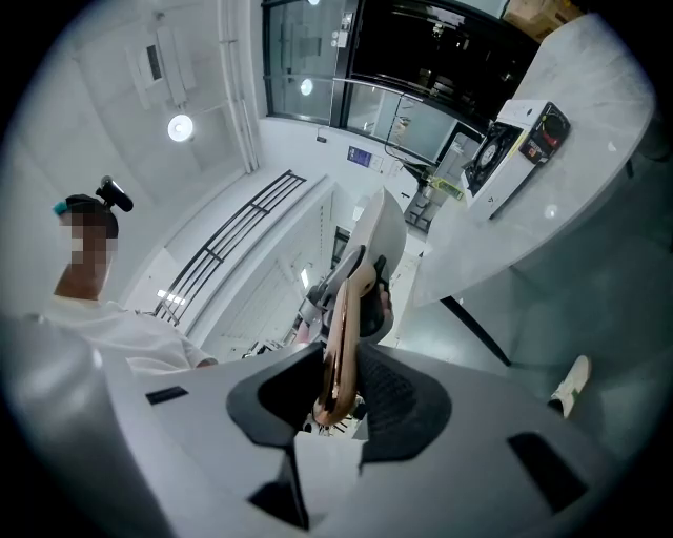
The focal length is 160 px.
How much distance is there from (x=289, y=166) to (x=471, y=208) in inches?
156.91

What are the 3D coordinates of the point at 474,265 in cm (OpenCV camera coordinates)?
(35.4, -0.4, 34.1)

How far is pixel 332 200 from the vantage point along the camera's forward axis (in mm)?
3618

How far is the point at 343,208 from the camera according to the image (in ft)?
12.100

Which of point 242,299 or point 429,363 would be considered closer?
point 429,363

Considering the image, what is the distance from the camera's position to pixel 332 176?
121.32 inches

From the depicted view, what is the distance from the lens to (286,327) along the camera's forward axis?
191.48 inches

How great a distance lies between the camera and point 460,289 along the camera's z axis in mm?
364

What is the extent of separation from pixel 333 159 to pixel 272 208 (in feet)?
5.041

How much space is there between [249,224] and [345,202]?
2.107 metres

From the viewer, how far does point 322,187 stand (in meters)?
3.188

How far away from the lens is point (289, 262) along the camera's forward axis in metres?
3.572

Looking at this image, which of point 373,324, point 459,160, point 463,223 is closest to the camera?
point 373,324

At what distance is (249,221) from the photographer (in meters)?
2.751

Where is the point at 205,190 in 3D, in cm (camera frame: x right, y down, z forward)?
(-289.3, -166.7, 268.6)

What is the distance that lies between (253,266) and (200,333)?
1434mm

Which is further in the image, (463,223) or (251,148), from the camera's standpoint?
(251,148)

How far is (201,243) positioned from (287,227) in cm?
167.7

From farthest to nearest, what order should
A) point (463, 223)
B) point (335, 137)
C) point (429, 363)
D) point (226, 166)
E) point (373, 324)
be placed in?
point (226, 166) → point (335, 137) → point (463, 223) → point (373, 324) → point (429, 363)

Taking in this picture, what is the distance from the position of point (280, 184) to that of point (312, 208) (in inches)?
41.33

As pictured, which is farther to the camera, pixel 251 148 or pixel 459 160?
pixel 251 148

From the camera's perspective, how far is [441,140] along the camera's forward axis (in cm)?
179.7

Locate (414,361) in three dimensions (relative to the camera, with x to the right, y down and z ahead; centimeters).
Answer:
(3.9, 4.9, 7.0)
